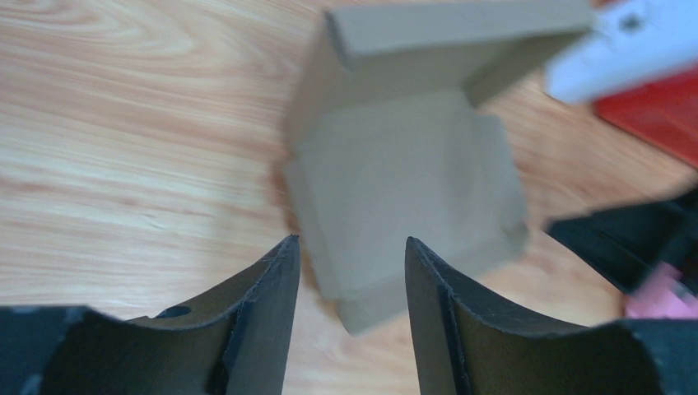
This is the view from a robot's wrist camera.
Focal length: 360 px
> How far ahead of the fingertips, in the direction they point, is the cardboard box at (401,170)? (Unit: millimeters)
Approximately 151 mm
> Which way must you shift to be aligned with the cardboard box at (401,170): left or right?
Right
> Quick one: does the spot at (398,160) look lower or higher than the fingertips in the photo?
Higher
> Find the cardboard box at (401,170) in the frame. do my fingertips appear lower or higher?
Lower
